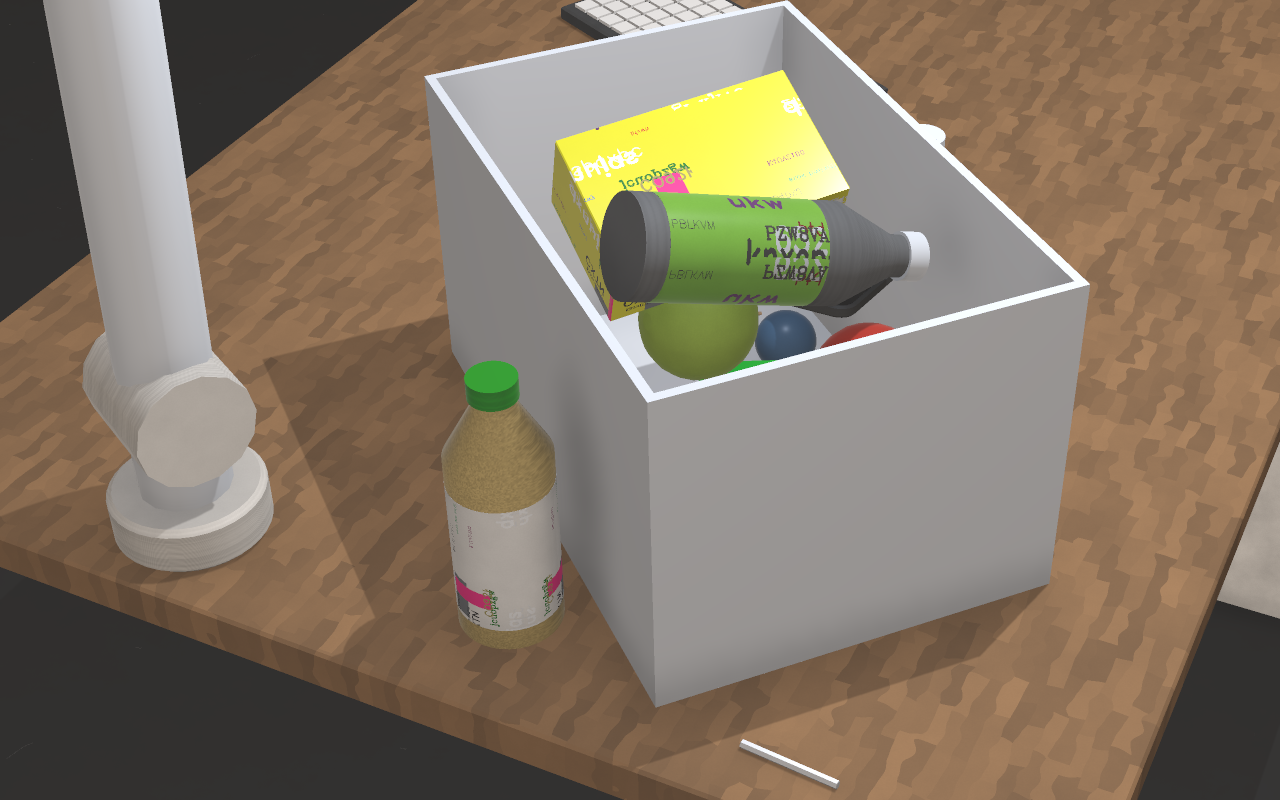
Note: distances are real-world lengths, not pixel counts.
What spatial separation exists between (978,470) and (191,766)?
56.37 inches

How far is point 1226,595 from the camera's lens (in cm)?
247.8

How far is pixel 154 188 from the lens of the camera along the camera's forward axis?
1.102 meters

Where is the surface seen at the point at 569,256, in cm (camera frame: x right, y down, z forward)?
(-5.0, -10.1, 140.4)

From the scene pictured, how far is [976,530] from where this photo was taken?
45.57 inches

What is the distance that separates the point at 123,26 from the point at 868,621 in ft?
1.754

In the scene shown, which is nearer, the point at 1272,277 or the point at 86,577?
the point at 86,577

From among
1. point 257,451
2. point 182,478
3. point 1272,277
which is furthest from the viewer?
point 1272,277

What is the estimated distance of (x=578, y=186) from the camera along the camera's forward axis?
1187 mm

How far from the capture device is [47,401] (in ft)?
4.538

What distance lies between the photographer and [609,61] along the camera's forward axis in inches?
52.20

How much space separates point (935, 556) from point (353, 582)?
0.357 metres

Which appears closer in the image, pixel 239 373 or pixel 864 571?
pixel 864 571

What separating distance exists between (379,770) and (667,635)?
1.266 m

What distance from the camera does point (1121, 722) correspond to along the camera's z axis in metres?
1.120

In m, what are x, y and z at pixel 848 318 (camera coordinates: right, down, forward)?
(0.145, -0.057, 1.383)

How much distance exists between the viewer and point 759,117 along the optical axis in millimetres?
1221

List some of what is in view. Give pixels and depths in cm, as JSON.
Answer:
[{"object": "ball", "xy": [784, 335], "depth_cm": 135.7}, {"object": "bottle", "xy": [503, 515], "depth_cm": 111.5}]
